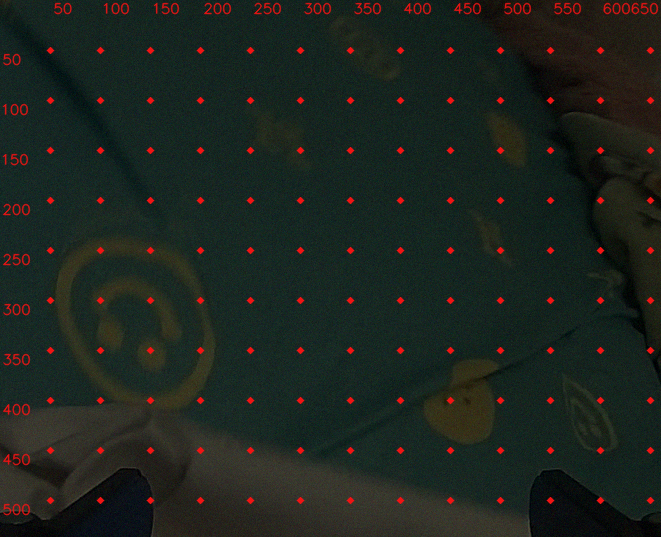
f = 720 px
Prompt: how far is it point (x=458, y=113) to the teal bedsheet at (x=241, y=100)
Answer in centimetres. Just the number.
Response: 29.5

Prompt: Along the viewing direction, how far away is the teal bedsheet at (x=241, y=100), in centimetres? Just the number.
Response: 43.7

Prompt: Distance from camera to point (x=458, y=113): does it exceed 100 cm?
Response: no

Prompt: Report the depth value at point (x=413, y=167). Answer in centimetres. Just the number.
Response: 53.3

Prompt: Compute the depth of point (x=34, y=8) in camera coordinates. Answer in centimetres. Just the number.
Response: 36.0

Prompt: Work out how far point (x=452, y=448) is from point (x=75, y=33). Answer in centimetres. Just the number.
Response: 30.3

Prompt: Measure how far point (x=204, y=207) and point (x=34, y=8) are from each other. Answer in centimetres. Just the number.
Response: 15.5

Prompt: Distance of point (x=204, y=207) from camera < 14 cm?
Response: no

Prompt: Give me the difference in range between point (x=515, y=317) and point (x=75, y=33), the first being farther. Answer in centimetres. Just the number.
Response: 13.4

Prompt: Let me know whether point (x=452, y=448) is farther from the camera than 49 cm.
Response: no

